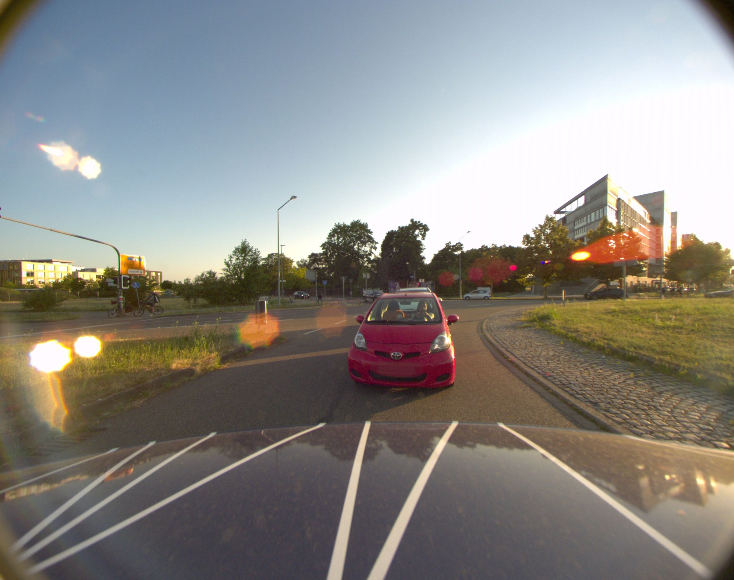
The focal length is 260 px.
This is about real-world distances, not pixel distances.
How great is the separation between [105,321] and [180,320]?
6.38 meters

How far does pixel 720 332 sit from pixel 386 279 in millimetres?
46514

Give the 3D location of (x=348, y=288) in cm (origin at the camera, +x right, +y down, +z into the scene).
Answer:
(-458, -103, 5972)

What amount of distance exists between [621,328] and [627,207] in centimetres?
9726

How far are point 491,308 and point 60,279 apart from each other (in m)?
121

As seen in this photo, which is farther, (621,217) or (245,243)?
(621,217)

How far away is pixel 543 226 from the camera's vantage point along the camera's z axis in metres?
40.7

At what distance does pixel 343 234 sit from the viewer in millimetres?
64175

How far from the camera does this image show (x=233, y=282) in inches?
1190

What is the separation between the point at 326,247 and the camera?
71845 millimetres

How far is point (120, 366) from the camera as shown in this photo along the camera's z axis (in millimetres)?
5319

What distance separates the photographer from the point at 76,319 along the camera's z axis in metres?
19.0

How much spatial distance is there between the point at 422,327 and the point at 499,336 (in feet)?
14.4

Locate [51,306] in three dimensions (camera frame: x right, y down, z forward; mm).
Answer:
(-31719, 1401, 25791)

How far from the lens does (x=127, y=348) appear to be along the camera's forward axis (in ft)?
23.0

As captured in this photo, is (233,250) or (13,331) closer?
(13,331)

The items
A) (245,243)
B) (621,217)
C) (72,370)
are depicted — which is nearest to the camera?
(72,370)

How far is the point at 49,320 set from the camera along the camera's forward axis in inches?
700

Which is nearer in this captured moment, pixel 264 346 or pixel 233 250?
pixel 264 346

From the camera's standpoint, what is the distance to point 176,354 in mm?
6086

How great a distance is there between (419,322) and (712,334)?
7947 millimetres

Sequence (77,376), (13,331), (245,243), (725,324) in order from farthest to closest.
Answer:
(245,243) → (13,331) → (725,324) → (77,376)

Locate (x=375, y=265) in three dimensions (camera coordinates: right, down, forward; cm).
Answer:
(173, -634, 5902)
